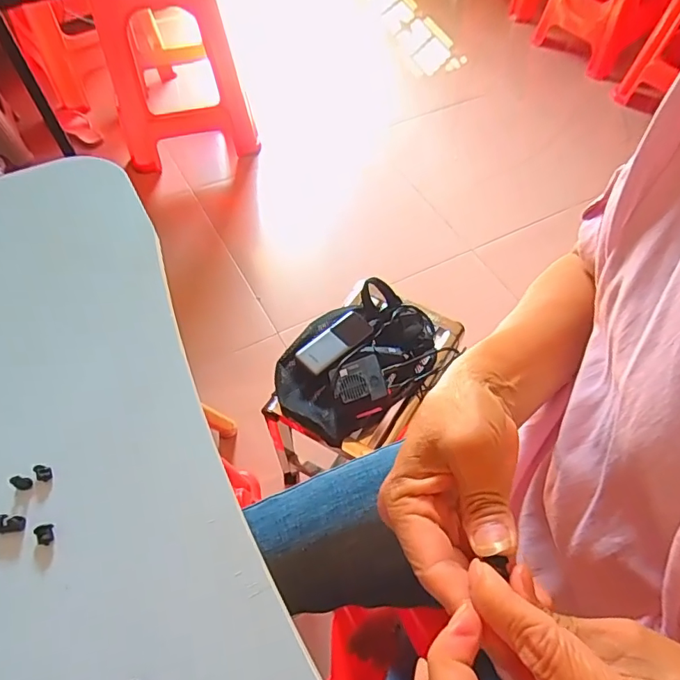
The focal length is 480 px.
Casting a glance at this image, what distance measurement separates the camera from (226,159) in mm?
1479

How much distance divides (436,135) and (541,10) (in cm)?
63.0

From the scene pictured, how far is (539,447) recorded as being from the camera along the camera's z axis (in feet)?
1.11

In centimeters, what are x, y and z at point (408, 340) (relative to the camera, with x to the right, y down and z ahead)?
(10.9, 0.7, 75.5)

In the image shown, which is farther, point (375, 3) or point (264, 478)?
point (375, 3)

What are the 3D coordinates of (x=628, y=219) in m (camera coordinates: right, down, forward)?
(0.147, -0.059, 0.249)

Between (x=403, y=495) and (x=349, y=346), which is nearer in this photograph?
(x=403, y=495)

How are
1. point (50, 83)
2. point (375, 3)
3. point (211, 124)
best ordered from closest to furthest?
point (211, 124) → point (50, 83) → point (375, 3)

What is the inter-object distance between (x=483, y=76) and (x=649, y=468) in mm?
1819

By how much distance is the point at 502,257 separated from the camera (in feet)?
4.38

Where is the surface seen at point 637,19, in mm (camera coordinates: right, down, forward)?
(920, -966, 1576)

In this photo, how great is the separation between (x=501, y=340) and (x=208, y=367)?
88.9cm

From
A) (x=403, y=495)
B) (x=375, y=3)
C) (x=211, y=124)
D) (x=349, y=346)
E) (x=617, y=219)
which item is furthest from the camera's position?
(x=375, y=3)

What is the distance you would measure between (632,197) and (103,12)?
1.33m

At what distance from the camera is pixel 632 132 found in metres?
1.88

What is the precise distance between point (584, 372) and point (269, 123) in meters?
1.47

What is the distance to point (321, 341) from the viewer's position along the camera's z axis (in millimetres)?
756

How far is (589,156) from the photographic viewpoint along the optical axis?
187.9cm

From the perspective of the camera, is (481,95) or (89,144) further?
(481,95)

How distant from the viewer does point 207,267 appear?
125.4cm

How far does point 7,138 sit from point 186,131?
19.26 inches

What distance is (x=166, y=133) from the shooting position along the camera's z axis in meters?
1.42

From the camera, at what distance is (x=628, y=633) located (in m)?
0.17
